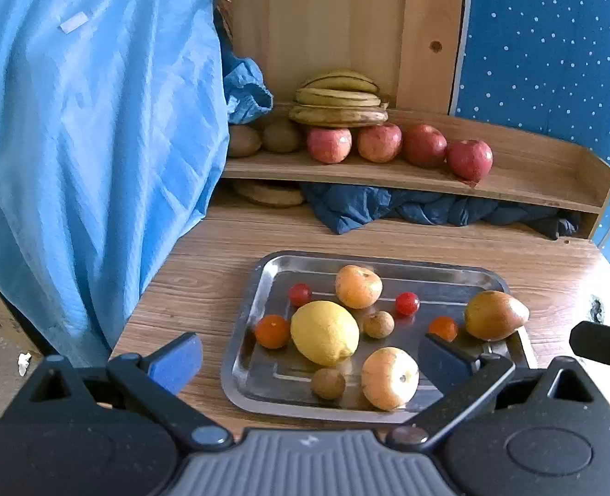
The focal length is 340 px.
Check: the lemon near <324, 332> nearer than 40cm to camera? yes
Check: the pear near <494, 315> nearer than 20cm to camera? no
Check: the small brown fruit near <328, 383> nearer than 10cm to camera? no
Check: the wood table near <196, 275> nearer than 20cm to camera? no
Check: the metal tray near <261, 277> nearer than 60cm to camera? yes
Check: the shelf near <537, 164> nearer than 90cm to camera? yes
